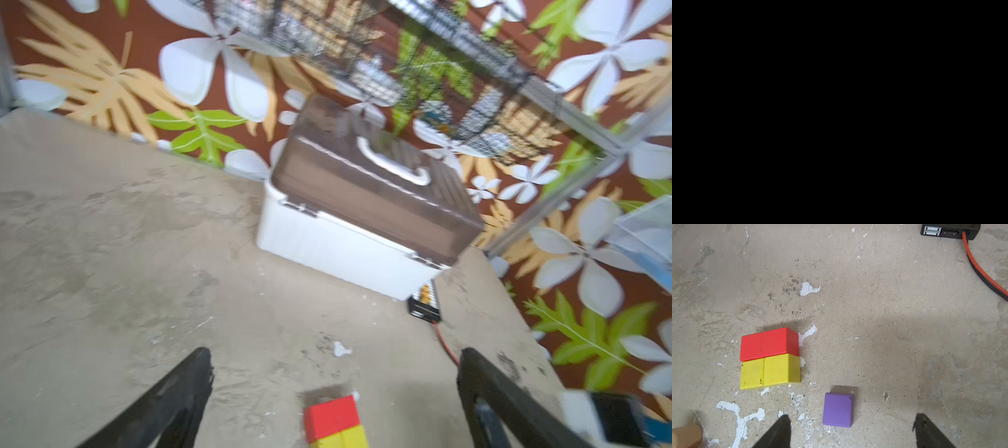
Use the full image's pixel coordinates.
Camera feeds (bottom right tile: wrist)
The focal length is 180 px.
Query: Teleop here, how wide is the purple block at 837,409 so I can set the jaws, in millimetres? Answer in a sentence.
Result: The real width of the purple block at 837,409 is roughly 32 millimeters.
